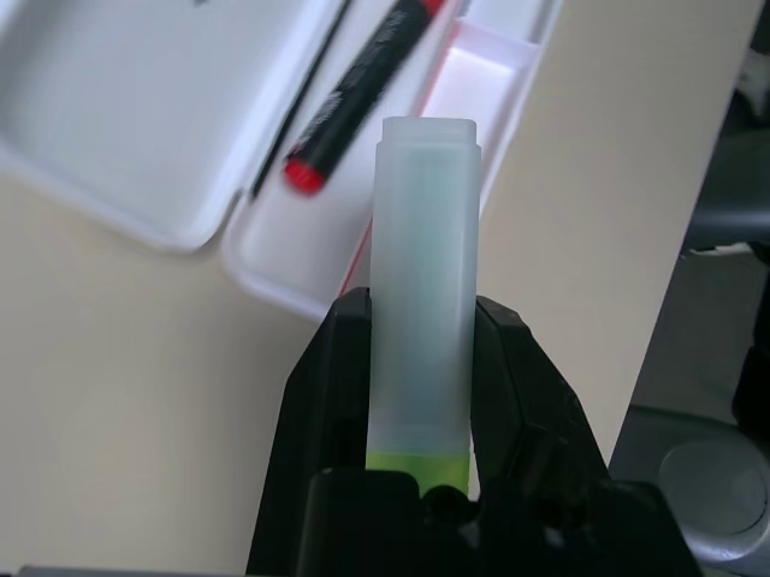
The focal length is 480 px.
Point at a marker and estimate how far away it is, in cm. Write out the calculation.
Position in the image: (330, 132)
Edge pixels: (344, 77), (378, 100)
Size in the image = sqrt((378 - 344)**2 + (100 - 77)**2) = 41 px
Real size ~ 1.6 cm
Depth = focal length * real size / size in the image = 480 * 1.6 / 41 = 18.7 cm
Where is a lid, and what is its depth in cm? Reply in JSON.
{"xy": [142, 107], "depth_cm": 14.2}
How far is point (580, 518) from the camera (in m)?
0.062
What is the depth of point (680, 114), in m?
0.203
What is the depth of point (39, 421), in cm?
17.3
